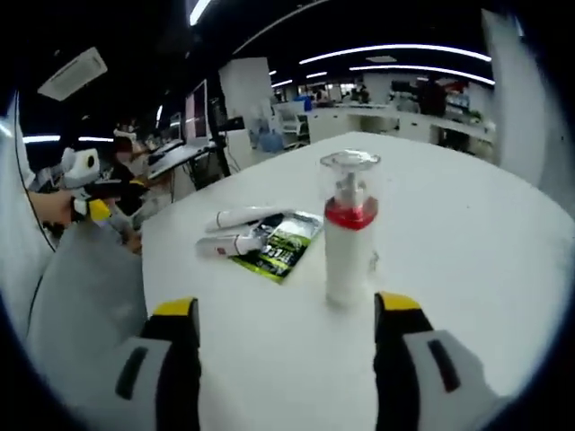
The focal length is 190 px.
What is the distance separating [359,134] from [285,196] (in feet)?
2.566

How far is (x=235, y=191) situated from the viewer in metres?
0.532

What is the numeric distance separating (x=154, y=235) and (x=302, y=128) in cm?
328.5

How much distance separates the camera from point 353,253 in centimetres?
14.4

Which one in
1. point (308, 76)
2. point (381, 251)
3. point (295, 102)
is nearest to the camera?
point (381, 251)

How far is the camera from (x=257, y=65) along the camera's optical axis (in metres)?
3.781

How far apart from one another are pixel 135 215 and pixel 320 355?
4.916 feet

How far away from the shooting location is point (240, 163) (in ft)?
6.778

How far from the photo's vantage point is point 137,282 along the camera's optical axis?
0.270m

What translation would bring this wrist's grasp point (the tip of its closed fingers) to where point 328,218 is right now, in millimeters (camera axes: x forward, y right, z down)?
(19, 22, -52)

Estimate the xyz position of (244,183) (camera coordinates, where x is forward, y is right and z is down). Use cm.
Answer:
(57.0, -12.7, -9.5)

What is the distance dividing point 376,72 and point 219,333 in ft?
20.127

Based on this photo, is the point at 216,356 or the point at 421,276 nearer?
the point at 216,356

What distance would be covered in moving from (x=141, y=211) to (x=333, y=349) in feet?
5.001

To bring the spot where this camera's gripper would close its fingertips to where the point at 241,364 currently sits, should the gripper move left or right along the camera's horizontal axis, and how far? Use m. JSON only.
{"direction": "left", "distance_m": 0.059}

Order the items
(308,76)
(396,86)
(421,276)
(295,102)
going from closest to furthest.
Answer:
(421,276), (295,102), (396,86), (308,76)

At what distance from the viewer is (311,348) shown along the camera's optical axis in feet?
0.518

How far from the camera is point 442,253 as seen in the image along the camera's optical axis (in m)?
0.212

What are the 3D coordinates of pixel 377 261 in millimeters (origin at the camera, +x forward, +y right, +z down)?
(238, 130, 67)

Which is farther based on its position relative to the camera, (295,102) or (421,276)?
(295,102)

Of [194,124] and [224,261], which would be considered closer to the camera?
[224,261]

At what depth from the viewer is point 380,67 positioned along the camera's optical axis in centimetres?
360.4

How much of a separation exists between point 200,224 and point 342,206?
1.201ft

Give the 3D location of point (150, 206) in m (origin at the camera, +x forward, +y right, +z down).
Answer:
(1.200, -1.061, -0.058)

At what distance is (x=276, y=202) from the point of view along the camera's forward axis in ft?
1.411

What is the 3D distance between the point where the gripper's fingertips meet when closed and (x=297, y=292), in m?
0.107

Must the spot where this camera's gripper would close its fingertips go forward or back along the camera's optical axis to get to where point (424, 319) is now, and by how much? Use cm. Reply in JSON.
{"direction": "back", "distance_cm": 6.7}
